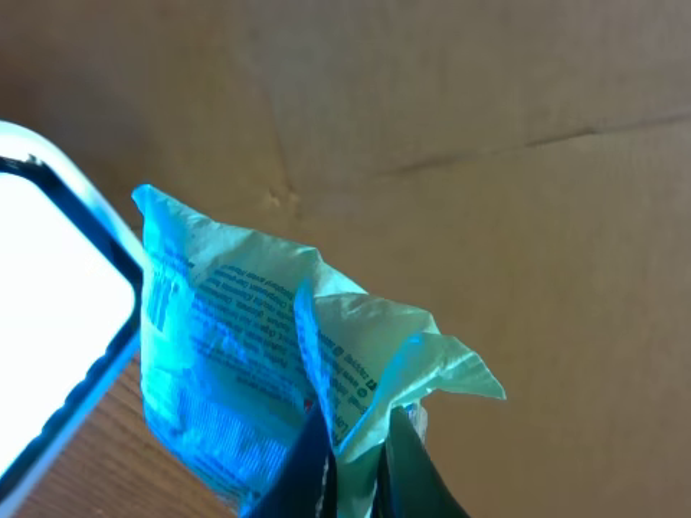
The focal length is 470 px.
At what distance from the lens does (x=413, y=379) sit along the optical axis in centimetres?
8.8

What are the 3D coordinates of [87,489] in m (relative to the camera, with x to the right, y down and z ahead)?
(-0.123, 0.111, 0.225)

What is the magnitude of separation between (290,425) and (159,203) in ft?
0.23

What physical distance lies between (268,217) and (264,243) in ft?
0.41

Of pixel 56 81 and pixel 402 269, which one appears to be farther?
pixel 402 269

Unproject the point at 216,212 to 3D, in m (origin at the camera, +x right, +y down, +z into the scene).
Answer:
(-0.066, -0.024, 0.241)

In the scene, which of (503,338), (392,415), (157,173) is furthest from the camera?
(503,338)

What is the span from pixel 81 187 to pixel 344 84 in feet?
0.34

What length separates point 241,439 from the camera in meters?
0.11

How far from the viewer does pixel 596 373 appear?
0.29 meters

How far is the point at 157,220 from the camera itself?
12.7 centimetres

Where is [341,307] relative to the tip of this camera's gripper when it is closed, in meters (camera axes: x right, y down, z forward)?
(-0.003, -0.024, 0.006)

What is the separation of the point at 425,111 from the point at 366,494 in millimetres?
154

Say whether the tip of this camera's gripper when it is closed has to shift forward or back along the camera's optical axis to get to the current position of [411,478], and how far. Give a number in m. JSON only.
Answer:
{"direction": "back", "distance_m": 0.032}

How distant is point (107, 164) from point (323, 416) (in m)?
0.20

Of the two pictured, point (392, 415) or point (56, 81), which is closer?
point (392, 415)

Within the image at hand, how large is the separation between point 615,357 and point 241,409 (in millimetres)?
255

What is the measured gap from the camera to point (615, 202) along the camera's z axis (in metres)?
0.21

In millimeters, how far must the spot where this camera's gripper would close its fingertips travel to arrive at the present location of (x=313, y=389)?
12

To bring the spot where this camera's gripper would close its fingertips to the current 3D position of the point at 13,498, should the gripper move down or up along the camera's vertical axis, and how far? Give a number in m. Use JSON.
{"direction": "down", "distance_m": 0.035}

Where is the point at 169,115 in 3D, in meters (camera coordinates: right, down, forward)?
(-0.078, -0.064, 0.208)

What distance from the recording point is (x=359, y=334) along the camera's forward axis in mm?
95

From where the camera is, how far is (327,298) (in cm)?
10.2

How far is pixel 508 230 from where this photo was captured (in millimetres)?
226

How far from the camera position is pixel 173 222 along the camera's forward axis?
125 millimetres

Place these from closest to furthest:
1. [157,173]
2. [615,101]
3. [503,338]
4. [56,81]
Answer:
[615,101] < [56,81] < [157,173] < [503,338]

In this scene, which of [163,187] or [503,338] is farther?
[503,338]
